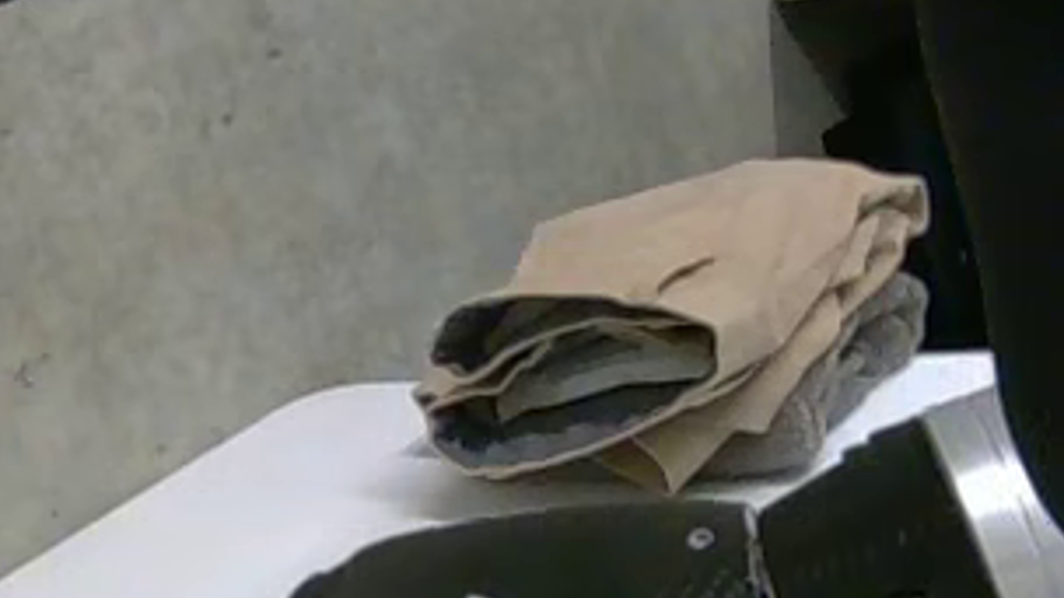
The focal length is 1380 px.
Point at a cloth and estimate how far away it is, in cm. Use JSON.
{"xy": [663, 319], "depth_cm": 58.1}
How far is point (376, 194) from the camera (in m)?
1.107
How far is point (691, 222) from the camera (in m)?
0.645
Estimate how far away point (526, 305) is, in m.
0.629
